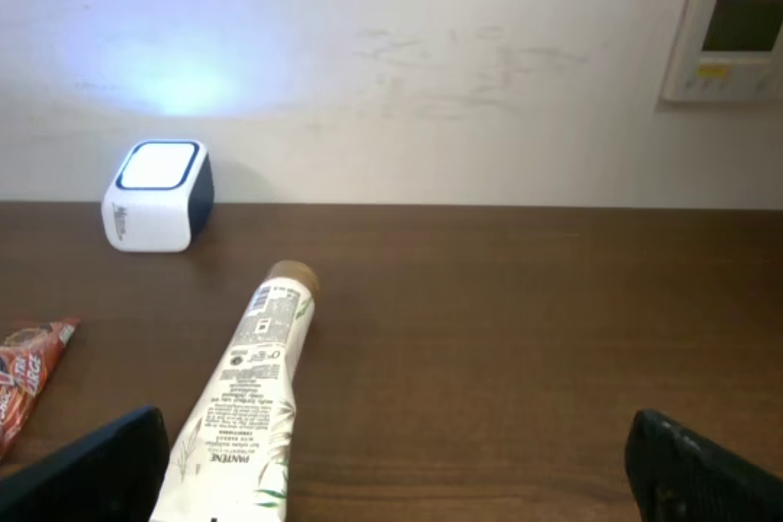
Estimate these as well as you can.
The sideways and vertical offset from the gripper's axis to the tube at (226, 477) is 9 centimeters left and 14 centimeters down.
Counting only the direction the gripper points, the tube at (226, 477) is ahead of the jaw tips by 10 centimeters.
